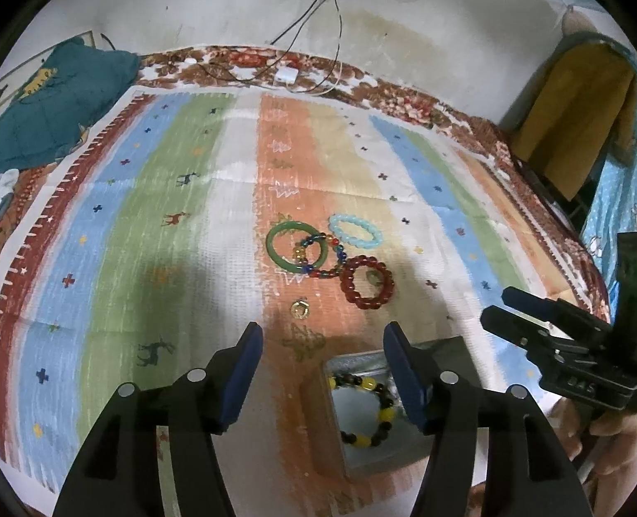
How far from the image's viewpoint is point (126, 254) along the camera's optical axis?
0.726 ft

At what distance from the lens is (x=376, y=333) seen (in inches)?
10.11

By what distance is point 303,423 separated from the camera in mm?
181

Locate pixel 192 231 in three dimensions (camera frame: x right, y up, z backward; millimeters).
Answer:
(-144, 32, -265)

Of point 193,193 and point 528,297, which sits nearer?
point 528,297

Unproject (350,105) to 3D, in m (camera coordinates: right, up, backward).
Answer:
(0.096, 0.472, -0.676)

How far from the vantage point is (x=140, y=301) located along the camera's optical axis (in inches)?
7.81

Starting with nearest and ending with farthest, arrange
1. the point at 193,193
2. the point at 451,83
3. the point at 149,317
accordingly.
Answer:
the point at 149,317 < the point at 193,193 < the point at 451,83

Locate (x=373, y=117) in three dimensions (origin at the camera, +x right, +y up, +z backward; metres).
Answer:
(0.162, 0.422, -0.663)

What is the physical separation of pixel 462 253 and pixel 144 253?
18.37 inches

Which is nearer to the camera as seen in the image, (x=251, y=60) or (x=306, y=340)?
(x=306, y=340)

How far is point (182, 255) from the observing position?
0.244 m

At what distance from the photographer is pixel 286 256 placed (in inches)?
11.19

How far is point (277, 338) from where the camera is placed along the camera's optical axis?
0.735 feet

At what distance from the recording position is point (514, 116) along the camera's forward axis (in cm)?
95.9

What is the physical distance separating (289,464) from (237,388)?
14.0 centimetres

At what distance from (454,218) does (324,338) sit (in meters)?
0.373

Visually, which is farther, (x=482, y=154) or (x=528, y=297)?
(x=482, y=154)

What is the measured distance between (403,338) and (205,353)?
0.170 meters

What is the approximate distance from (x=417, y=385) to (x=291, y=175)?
0.361 metres

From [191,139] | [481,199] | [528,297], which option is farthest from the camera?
[481,199]

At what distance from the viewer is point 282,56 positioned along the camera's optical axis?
0.720m

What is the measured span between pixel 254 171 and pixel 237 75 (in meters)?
0.533
